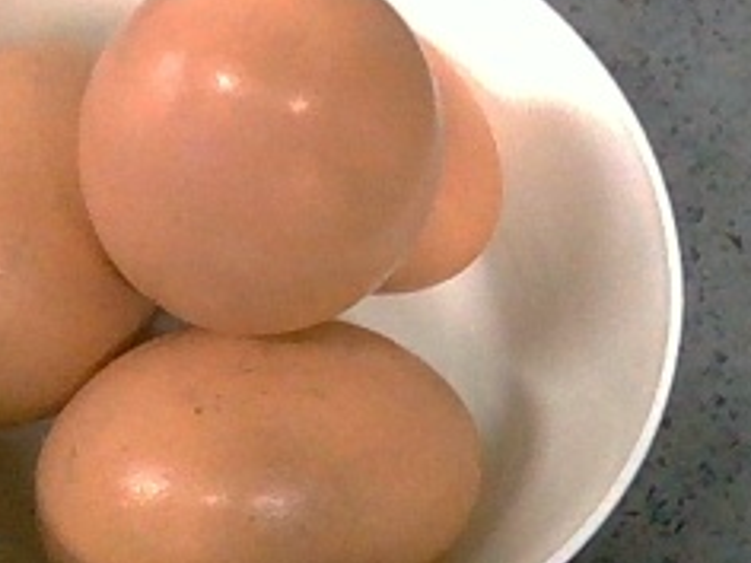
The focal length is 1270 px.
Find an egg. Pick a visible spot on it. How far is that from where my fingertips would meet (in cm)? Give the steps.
Where the fingertips would meet: pixel (420, 428), depth: about 10.0 cm
Egg: pixel (243, 491), depth: about 14.2 cm
Forward = object depth - fingertip depth = 14.2 - 10.0 = 4.2 cm
Right of the fingertips: about -1.7 cm
Down from the fingertips: about 1.7 cm
Straight-line distance = sqrt(forward^2 + right^2 + down^2) = sqrt(4.2^2 + (-1.7)^2 + 1.7^2) = 4.8 cm
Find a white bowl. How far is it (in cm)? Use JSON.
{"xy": [555, 335], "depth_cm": 18.2}
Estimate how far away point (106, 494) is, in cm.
14.3
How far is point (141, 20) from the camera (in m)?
0.13
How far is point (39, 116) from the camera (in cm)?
16.5
